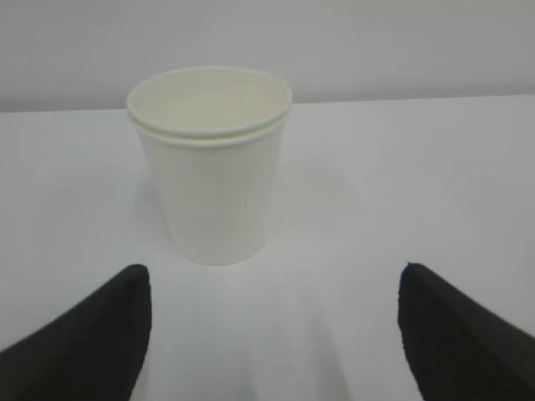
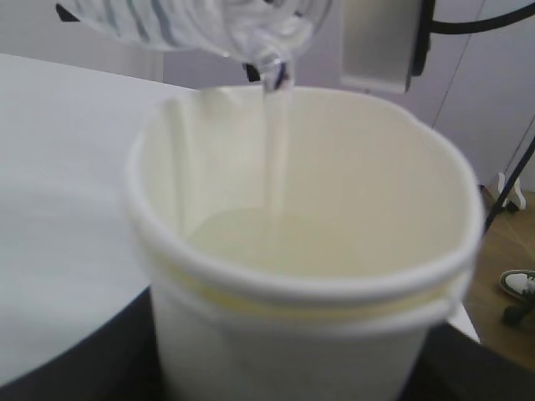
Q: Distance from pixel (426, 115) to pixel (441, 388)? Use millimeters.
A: 1936 mm.
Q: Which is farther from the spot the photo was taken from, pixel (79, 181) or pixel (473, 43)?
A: Pixel (473, 43).
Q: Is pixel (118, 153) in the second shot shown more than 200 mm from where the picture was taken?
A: Yes.
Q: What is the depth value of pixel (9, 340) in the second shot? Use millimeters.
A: 177 mm.
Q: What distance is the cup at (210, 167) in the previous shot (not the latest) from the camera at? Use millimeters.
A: 169 mm.
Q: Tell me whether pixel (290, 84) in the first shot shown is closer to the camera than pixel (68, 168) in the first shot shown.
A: No.
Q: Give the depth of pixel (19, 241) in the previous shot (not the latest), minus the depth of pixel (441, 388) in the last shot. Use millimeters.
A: 164 mm.
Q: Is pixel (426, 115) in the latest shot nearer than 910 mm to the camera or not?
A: No.
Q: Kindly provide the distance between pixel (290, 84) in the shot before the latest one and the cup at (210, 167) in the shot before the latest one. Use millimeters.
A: 251 mm.
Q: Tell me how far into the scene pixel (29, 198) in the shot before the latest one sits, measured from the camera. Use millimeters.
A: 259 mm.
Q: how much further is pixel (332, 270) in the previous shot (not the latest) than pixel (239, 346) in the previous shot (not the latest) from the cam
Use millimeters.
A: 37 mm.
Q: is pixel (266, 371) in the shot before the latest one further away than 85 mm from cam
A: Yes.
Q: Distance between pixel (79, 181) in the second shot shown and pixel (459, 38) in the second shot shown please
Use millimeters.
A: 1745 mm.
